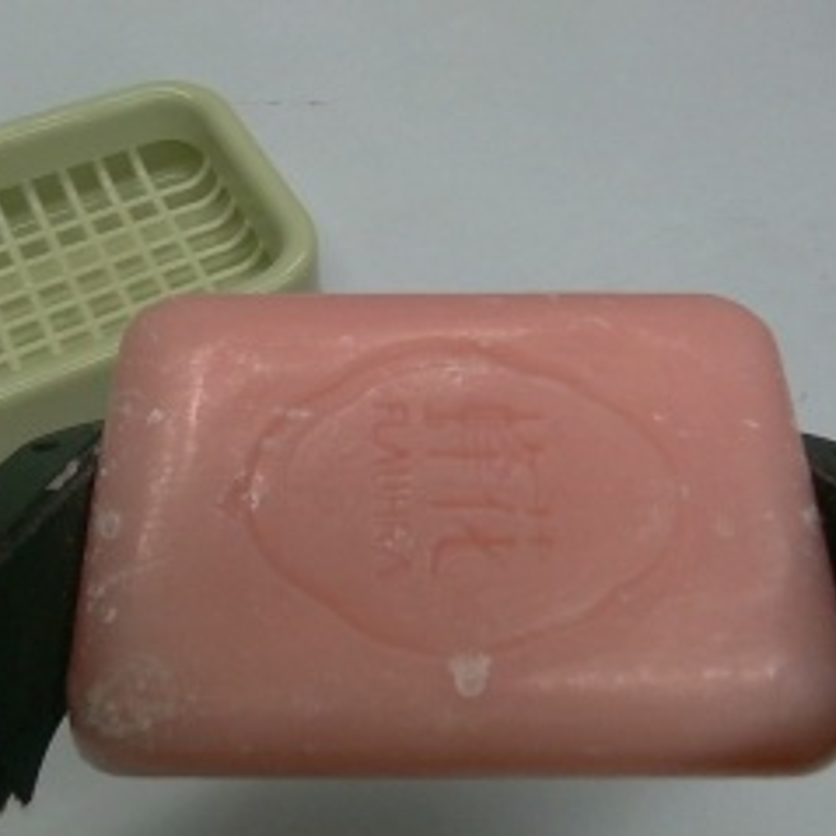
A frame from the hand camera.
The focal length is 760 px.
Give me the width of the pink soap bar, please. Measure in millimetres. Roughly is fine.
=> 47
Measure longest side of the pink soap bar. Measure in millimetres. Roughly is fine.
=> 72
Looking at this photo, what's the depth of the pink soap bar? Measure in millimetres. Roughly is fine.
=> 72
